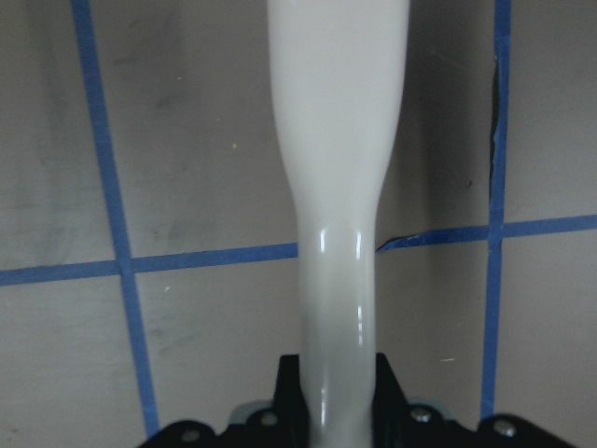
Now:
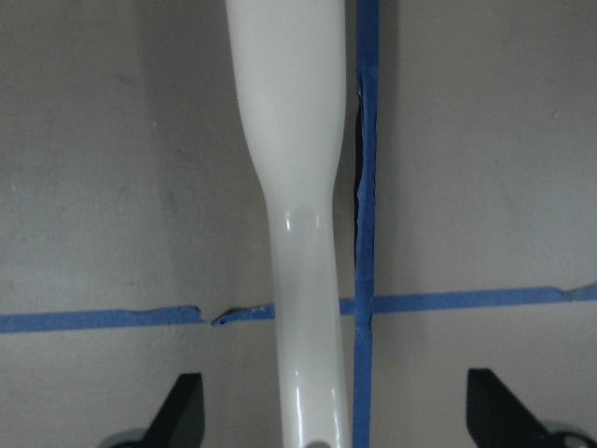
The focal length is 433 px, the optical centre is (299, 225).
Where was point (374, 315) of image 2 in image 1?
[503, 238]
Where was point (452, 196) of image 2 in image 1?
[566, 137]
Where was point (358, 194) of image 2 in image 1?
[494, 138]
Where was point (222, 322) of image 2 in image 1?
[386, 248]
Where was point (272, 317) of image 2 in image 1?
[424, 244]
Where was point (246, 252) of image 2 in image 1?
[405, 191]
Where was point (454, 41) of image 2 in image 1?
[568, 13]
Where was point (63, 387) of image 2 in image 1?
[259, 309]
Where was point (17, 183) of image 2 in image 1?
[233, 144]
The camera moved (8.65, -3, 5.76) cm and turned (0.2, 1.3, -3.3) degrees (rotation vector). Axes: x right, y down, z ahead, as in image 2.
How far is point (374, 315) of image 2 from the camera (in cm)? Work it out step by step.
Same point in image 1: (503, 238)
Lens distortion: small
Corrected for the turn = (503, 238) rotated by (-0.2, -1.3, 3.3) degrees = (490, 251)
Disparity in x = 490 - 374 = 116 px
Pixels from centre = 490 - 299 = 191 px
Depth = (focal length · move right - pixels from centre · move ahead) / disparity = (433 · 8.65 - 191 · 5.76) / 116 = (3745.45 - 1100.16) / 116 = 2645.29 / 116 = 22.8 cm
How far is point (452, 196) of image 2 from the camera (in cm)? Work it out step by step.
Same point in image 1: (566, 137)
Lens distortion: small
Corrected for the turn = (566, 137) rotated by (-0.2, -1.3, 3.3) degrees = (557, 155)
Disparity in x = 557 - 452 = 105 px
Pixels from centre = 557 - 299 = 258 px
Depth = (focal length · move right - pixels from centre · move ahead) / disparity = (433 · 8.65 - 258 · 5.76) / 105 = (3745.45 - 1486.08) / 105 = 2259.37 / 105 = 21.5 cm
